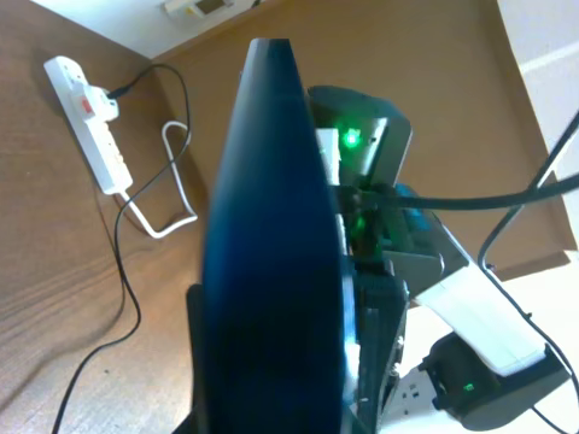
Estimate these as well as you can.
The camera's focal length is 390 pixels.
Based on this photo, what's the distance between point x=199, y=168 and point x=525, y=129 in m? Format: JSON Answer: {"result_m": 0.792}
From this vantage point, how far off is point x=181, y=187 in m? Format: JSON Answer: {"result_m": 0.861}
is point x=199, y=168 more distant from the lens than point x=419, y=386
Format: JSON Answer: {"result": true}
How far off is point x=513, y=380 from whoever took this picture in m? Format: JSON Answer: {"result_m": 0.396}
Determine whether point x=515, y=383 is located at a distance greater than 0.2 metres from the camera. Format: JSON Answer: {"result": true}
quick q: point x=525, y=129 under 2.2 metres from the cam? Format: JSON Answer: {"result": true}
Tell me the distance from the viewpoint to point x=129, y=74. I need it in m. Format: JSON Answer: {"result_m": 0.824}
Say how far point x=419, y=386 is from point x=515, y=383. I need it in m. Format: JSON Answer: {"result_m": 0.101}
